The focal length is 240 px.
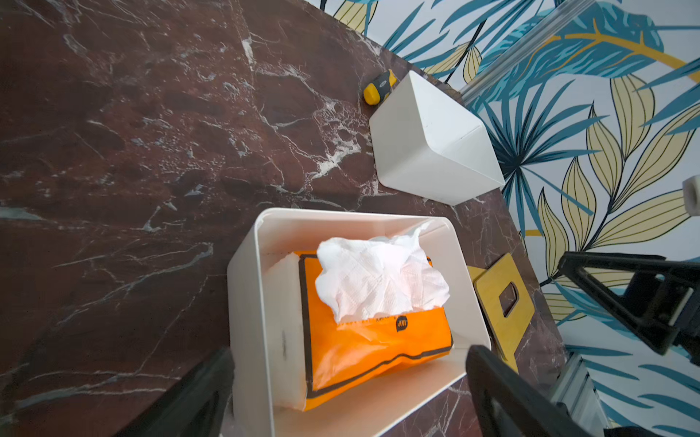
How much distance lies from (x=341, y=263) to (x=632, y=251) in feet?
2.357

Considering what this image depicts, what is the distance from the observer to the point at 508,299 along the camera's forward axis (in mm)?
485

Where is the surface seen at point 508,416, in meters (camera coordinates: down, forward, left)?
(0.056, 0.073, -0.048)

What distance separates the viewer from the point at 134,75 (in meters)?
0.217

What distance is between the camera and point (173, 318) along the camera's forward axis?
0.581 ft

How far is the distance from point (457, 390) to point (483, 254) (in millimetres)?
256

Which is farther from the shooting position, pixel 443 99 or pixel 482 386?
pixel 443 99

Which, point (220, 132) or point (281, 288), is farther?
point (220, 132)

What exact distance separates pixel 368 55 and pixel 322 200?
13.73 inches

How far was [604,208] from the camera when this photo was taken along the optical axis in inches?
21.96

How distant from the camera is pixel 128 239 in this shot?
177mm

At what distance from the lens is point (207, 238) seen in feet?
0.683

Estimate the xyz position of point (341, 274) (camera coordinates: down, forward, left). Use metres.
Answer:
(0.034, 0.157, 0.005)

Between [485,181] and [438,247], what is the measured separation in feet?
0.602

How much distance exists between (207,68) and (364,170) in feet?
0.712

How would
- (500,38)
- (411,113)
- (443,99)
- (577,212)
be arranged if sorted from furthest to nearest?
(500,38)
(577,212)
(443,99)
(411,113)

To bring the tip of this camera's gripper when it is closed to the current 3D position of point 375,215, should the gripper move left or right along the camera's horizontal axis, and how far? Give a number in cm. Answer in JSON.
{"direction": "right", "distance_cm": 2.1}

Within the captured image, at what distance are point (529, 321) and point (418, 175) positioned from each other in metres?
0.394

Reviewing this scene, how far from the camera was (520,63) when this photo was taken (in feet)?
2.265

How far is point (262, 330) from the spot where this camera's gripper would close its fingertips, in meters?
0.051

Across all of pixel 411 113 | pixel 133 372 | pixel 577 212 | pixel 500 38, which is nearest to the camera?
pixel 133 372

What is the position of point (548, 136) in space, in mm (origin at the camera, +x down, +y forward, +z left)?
(-200, 640, -521)

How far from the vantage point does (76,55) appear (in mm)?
197

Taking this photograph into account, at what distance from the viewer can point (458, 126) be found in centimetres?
45.5

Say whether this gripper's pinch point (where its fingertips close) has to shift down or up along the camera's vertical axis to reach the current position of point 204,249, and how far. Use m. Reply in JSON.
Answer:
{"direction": "up", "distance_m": 0.025}

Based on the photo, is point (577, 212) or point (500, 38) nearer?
point (577, 212)

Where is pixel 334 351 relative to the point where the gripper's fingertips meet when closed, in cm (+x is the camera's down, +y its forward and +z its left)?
(2.7, 5.6, 0.9)
